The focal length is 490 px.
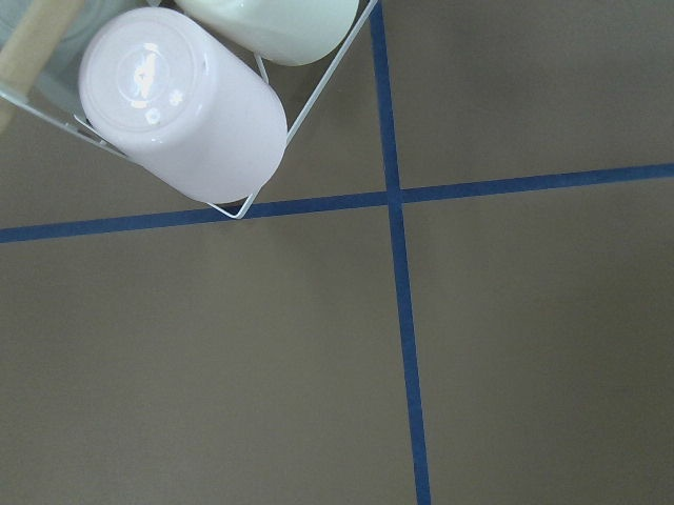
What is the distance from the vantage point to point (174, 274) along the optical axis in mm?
350

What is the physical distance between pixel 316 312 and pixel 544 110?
8.54 inches

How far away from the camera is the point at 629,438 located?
1.148ft

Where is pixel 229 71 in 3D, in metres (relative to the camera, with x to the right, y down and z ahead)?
(-0.044, -0.075, 0.200)

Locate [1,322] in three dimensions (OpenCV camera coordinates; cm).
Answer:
(-24.1, 4.8, 35.0)

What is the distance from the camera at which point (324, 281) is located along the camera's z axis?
0.349 m

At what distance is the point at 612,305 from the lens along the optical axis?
1.145 feet

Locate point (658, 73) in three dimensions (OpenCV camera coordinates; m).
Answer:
(0.229, -0.130, 0.347)

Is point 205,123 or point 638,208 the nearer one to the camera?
point 205,123

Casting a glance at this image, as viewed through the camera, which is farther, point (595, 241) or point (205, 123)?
point (595, 241)

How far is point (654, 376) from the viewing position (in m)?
0.349

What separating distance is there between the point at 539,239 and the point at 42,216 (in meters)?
0.355

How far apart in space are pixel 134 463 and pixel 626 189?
402mm

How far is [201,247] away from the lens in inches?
13.76

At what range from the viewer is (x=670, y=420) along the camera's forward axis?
34.7cm

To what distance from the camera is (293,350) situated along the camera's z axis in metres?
0.350

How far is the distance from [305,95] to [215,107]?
16.7cm

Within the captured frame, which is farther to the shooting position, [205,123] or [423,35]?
[423,35]

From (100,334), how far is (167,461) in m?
0.103

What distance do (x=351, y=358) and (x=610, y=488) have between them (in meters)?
0.209

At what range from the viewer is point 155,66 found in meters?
0.186
